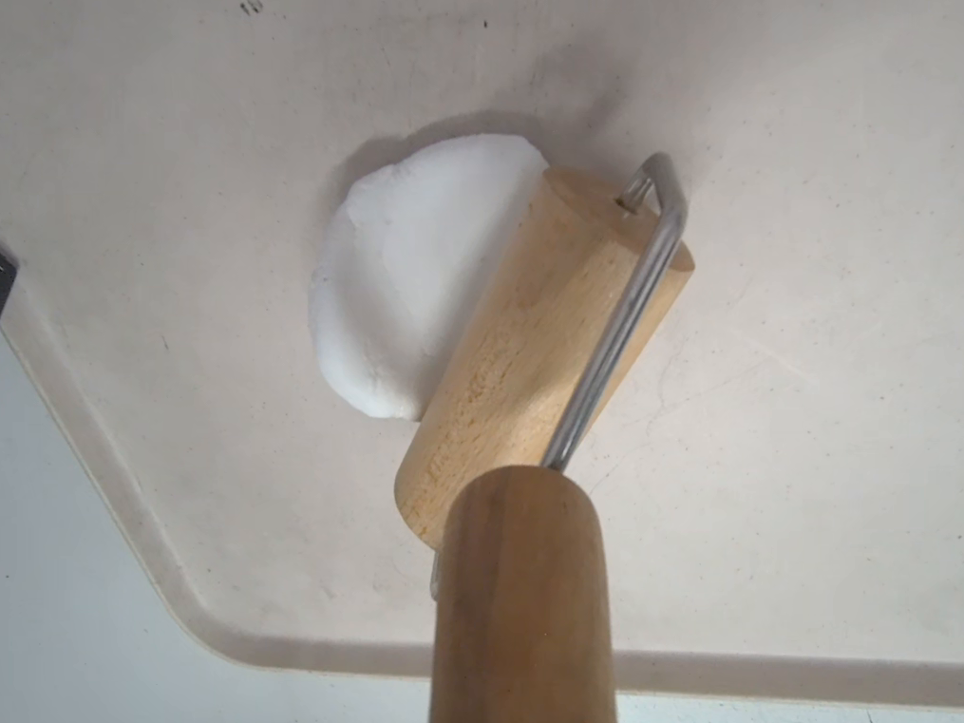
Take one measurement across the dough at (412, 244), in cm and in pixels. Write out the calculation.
Physical size ≈ 8.6 cm
Edges: (336, 394), (468, 136)
Size in the image = √((468 − 336)² + (394 − 136)²) = 290 px
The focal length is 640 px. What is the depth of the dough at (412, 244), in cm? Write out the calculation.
Depth = focal length × physical size ÷ size in the image = 640 × 8.6 ÷ 290 = 19.0 cm
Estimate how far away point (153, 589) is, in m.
0.32
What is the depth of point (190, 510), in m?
0.29
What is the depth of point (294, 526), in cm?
27.4
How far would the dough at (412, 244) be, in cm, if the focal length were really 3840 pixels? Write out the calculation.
Depth = focal length × physical size ÷ size in the image = 3840 × 8.6 ÷ 290 = 113.9 cm
